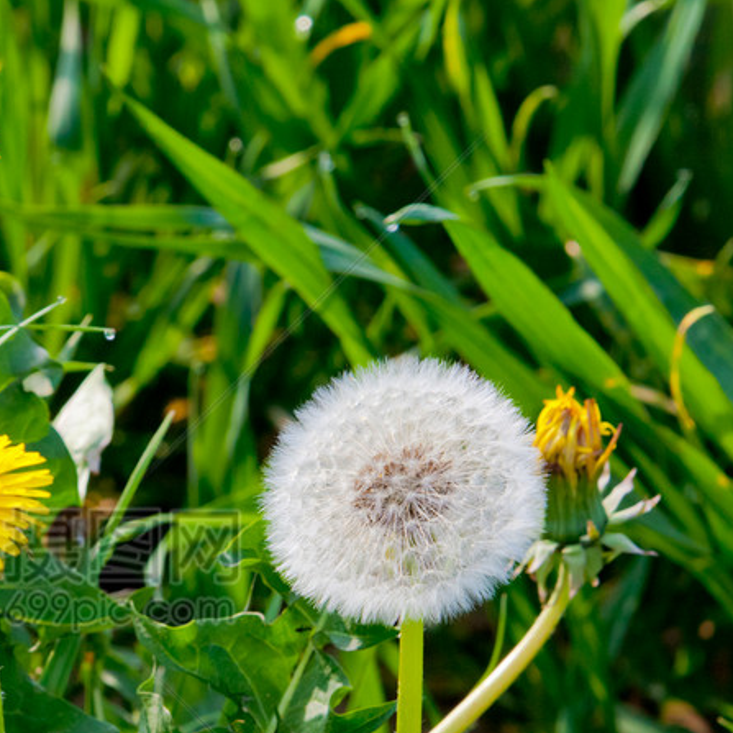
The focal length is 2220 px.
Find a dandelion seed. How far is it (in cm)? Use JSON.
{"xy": [402, 492], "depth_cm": 35.5}
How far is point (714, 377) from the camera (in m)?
0.48
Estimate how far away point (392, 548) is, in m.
0.35
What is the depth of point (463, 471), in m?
0.35
